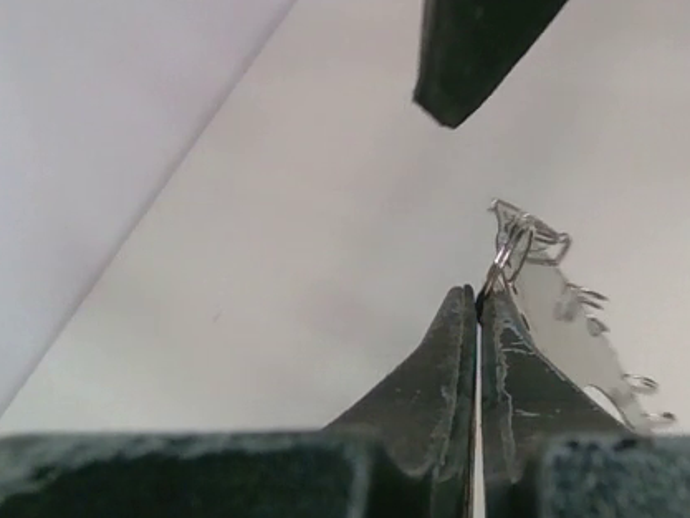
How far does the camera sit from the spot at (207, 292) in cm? 69.9 cm.
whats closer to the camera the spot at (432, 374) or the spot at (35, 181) The spot at (432, 374).
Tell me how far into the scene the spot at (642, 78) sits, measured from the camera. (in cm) 55.0 cm.
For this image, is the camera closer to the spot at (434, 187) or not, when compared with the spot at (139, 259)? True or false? True.
